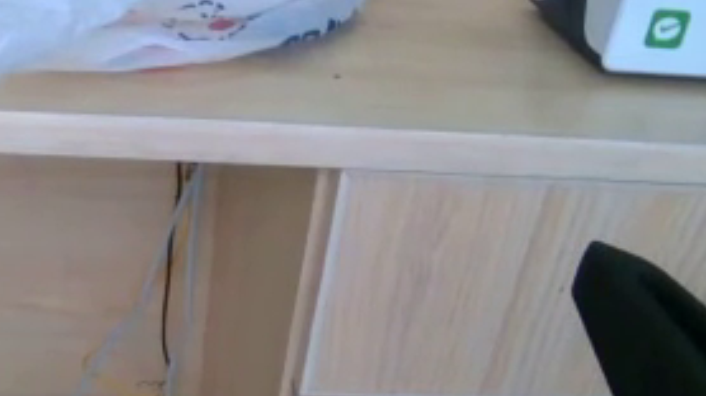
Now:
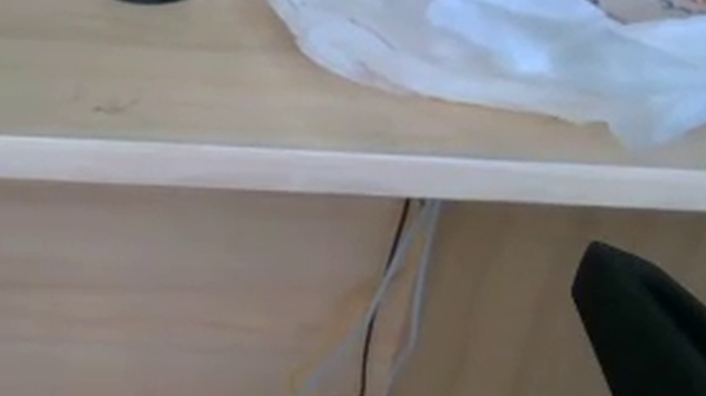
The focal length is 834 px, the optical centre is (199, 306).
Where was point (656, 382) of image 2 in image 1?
on the gripper
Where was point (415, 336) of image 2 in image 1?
[198, 317]
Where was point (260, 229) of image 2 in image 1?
[36, 208]
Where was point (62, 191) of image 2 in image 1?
out of view
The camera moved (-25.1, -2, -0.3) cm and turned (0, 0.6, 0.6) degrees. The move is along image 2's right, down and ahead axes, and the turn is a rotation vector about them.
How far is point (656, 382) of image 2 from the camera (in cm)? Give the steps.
Match in image 1: it moves with the camera, so can't triangulate
Depth by eye ≈ 11.0 cm
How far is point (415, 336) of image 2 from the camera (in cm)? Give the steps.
Match in image 1: (198, 317)
Lens distortion: small
Corrected for the turn = (198, 317) rotated by (0, -0.6, -0.6) degrees = (189, 317)
Shift in x = 189 − 415 = -226 px
Pixels from centre = 189 − 199 = -10 px
Depth = (focal length × move right − pixels from centre × move ahead) ÷ shift = (834 × (-25.1) − (-10) × (-0.3)) ÷ (-226) = (-20933.4 − 3) ÷ (-226) = -20936.4 ÷ (-226) = 92.6 cm
